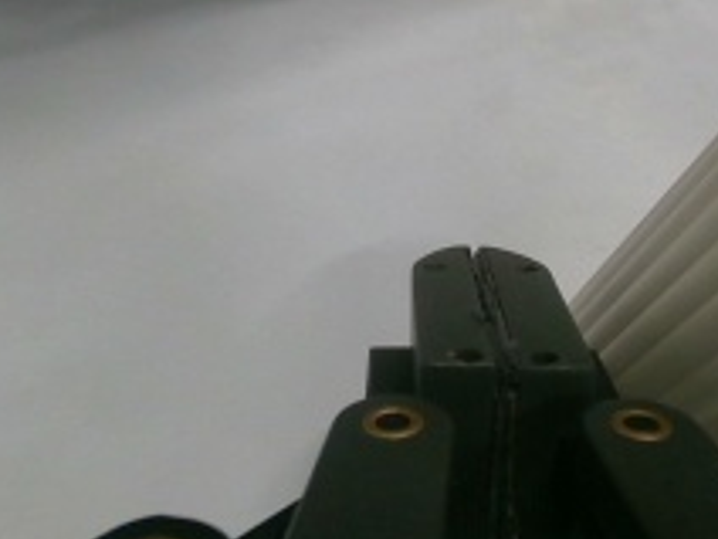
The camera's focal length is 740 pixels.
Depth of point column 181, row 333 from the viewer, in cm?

11.9

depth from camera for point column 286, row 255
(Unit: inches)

5.1

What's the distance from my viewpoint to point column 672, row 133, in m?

0.164

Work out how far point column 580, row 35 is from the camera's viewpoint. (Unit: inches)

6.9

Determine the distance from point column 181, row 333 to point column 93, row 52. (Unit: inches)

2.4

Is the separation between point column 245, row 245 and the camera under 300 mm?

Yes.

